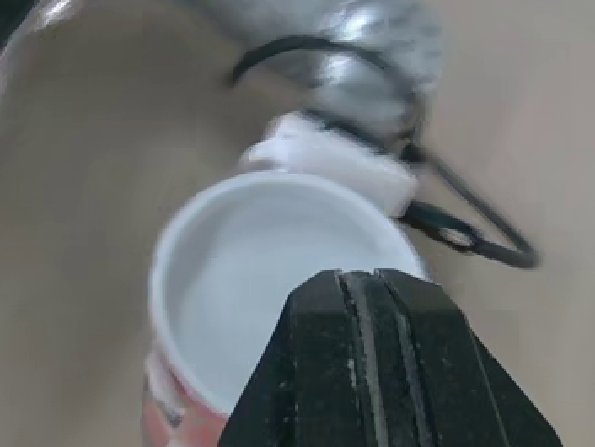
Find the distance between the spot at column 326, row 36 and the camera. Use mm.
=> About 285 mm from the camera.
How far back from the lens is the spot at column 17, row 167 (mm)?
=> Maybe 325 mm.
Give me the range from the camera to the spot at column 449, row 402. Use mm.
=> It's about 63 mm away.
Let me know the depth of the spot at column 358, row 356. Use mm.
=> 68 mm from the camera.
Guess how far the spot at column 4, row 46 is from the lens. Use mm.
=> Somewhere near 355 mm.
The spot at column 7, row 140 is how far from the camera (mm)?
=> The depth is 330 mm.
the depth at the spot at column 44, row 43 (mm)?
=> That's 361 mm.
